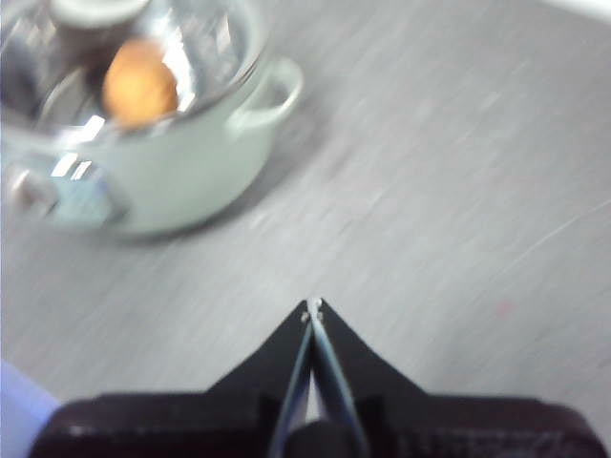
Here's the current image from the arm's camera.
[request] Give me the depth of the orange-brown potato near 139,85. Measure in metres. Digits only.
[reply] 0.357
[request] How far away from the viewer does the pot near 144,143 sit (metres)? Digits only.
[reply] 0.290
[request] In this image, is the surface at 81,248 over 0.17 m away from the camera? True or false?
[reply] true
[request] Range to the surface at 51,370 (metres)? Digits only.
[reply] 0.332
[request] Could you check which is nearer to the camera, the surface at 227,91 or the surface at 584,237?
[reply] surface at 227,91
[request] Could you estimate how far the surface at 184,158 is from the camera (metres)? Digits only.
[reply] 0.317
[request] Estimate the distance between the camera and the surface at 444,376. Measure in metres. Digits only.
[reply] 0.347
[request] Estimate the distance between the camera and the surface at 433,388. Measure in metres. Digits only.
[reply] 0.341
